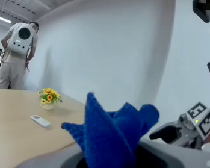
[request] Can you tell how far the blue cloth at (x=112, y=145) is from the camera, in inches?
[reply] About 2.7 inches.
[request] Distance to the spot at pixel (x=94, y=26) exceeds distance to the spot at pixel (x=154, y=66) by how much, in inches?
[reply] About 16.3 inches.
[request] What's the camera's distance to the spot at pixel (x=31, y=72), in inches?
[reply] About 80.0 inches.
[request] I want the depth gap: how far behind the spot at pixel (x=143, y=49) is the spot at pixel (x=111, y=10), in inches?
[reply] About 9.9 inches.
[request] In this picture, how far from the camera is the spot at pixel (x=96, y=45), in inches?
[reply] About 47.0 inches.
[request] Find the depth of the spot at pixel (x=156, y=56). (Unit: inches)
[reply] About 32.9 inches.
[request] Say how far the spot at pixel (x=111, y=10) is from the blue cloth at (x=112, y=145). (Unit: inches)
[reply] About 61.7 inches.
